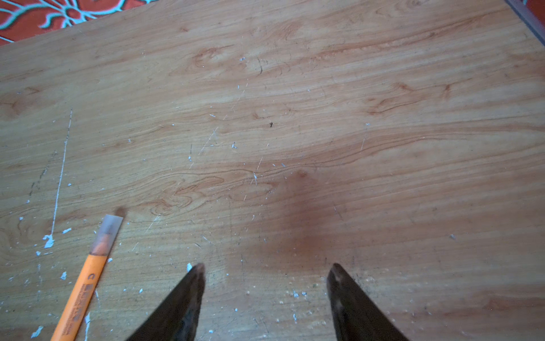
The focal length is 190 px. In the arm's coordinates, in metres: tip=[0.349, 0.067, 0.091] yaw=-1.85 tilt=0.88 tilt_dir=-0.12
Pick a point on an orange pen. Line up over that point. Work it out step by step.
Orange pen: at (69, 323)
Spot straight below the gripper: (280, 264)
Error right in the picture ≈ -0.183 m
Error up in the picture ≈ -0.044 m
Picture right, in the arm's axes = (cos(yaw), sin(yaw)) = (cos(-1.85), sin(-1.85)) = (-0.276, -0.961)
Picture up, in the arm's axes = (-sin(yaw), cos(yaw)) = (0.961, -0.276)
Move = error right × picture right + error up × picture up = -0.183 × (-0.276, -0.961) + (-0.044) × (0.961, -0.276) = (0.008, 0.188) m
New position = tip + move = (0.349, 0.067) + (0.008, 0.188) = (0.357, 0.255) m
Length of the move = √(0.008² + 0.188²) = 0.188 m
Lined up to begin with (within 0.02 m)? 0.188 ≥ 0.02, so no
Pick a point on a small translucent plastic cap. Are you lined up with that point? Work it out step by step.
Small translucent plastic cap: at (106, 233)
Spot straight below the gripper: (280, 264)
Error right in the picture ≈ -0.170 m
Error up in the picture ≈ 0.025 m
Picture right, in the arm's axes = (cos(yaw), sin(yaw)) = (cos(-1.85), sin(-1.85)) = (-0.276, -0.961)
Picture up, in the arm's axes = (-sin(yaw), cos(yaw)) = (0.961, -0.276)
Move = error right × picture right + error up × picture up = -0.170 × (-0.276, -0.961) + 0.025 × (0.961, -0.276) = (0.071, 0.156) m
New position = tip + move = (0.349, 0.067) + (0.071, 0.156) = (0.420, 0.223) m
Length of the move = √(0.071² + 0.156²) = 0.171 m
Lined up (within 0.02 m)? 0.171 ≥ 0.02, so no
